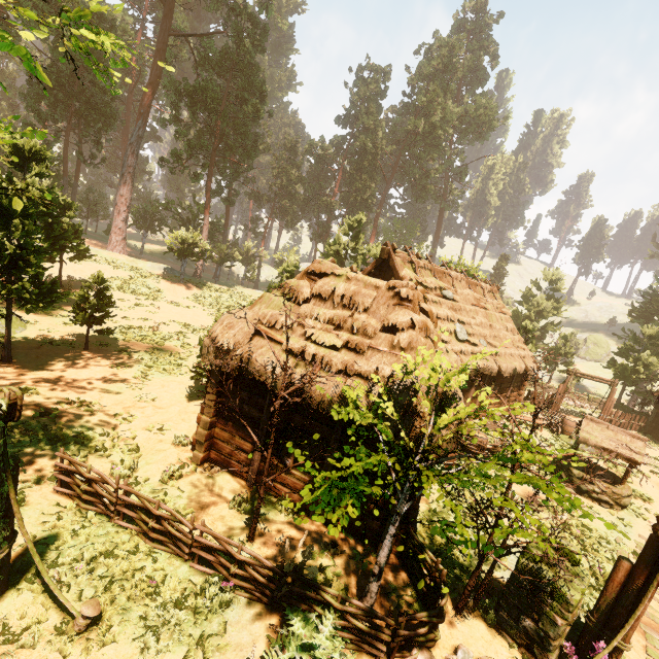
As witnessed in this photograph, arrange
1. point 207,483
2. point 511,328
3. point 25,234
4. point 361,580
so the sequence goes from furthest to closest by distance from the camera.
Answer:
point 511,328, point 25,234, point 207,483, point 361,580

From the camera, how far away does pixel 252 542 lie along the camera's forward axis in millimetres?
7492

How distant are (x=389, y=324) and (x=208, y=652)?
700 cm

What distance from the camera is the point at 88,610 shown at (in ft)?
16.7

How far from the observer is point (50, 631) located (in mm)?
5074

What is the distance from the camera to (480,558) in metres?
6.79

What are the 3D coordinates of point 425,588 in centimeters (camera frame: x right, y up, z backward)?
(202, -544, -692)

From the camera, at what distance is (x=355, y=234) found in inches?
1335

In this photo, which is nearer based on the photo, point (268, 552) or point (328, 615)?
point (328, 615)

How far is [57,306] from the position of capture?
63.9 feet

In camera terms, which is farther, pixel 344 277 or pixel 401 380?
pixel 344 277

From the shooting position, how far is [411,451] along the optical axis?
293 inches

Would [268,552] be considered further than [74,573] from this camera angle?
Yes

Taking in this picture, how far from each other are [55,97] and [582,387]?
7542 cm

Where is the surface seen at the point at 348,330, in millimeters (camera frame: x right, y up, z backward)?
(494, -13, -8547)

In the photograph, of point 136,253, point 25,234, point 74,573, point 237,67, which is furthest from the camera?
point 136,253

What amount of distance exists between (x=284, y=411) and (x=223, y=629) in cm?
436

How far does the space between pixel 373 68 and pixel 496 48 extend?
24.9 metres

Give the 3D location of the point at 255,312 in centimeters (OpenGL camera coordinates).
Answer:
(-205, 47, -916)

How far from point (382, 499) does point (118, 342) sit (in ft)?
51.4

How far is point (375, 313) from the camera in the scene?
28.7 feet

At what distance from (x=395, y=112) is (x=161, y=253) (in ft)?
161

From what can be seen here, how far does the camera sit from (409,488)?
19.8 feet
